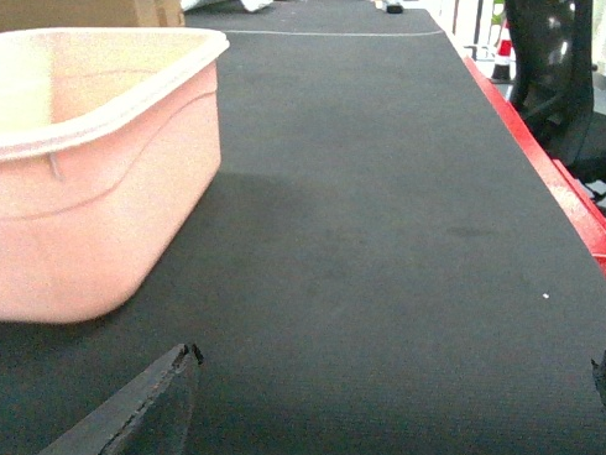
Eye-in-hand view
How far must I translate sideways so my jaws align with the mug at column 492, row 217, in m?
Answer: Not in view.
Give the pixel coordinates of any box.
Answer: column 71, row 174
